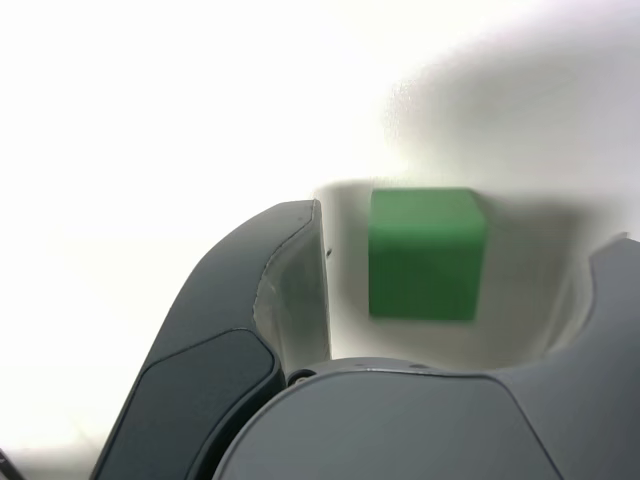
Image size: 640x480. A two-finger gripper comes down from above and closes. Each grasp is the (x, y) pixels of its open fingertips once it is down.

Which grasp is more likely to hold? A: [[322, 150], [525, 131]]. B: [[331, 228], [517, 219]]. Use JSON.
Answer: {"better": "B", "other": "misses"}

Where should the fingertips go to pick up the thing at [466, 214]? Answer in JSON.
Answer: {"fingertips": [[346, 241], [495, 241]]}

